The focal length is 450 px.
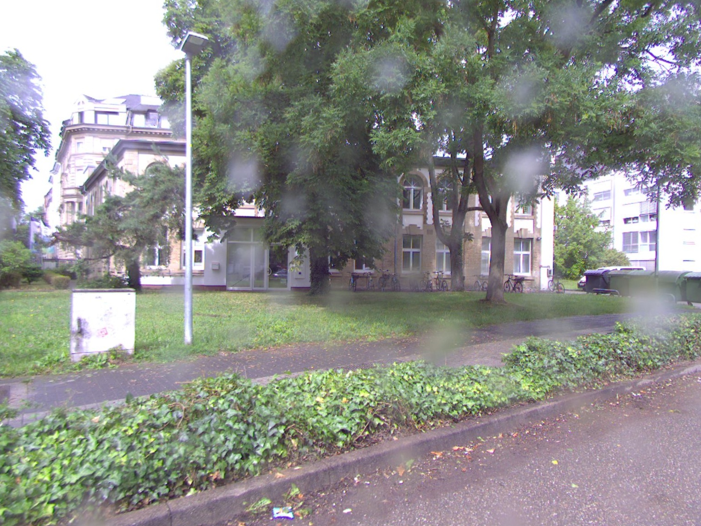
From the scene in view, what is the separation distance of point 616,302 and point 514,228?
39.5 feet

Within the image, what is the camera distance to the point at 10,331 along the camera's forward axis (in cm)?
769

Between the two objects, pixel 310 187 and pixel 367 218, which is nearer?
pixel 310 187

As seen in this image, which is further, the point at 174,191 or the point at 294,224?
the point at 174,191

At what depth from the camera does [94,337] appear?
6.19 m

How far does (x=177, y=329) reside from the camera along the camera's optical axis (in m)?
8.48

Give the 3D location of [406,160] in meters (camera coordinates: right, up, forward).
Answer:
(0.87, 1.52, 7.01)

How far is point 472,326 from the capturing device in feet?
33.4

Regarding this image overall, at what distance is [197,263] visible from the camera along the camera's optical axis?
2563cm

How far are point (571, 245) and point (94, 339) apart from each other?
42.1 m

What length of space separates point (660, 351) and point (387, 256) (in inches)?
808

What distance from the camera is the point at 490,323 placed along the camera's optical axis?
10.7 m

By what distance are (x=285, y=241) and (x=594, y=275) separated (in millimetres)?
18724

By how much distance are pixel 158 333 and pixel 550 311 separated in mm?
10407

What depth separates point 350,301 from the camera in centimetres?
1538

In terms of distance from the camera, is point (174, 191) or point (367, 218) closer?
point (367, 218)

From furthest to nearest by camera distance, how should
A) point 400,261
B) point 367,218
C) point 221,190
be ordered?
point 400,261, point 221,190, point 367,218

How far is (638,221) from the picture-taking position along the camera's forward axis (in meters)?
49.8

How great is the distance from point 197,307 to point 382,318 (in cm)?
596

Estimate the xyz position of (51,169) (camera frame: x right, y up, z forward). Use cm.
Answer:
(-4888, 1459, 7334)

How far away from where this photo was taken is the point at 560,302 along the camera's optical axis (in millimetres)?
16436

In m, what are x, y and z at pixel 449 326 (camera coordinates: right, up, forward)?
(2.19, -1.36, 10.09)

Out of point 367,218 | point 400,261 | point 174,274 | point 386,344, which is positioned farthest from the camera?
point 400,261
